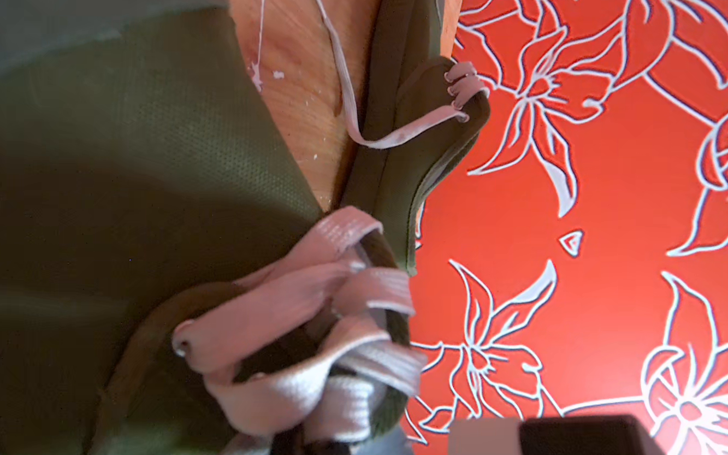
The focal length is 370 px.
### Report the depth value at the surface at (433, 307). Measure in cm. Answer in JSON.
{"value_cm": 78.0}

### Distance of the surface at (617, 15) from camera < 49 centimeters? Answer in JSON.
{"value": false}

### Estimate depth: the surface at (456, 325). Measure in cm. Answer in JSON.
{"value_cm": 76.8}

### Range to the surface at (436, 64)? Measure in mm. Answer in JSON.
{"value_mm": 277}

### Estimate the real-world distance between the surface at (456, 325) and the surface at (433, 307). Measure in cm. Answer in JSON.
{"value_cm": 5.0}

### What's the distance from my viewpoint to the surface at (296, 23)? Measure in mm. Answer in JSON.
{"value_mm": 192}

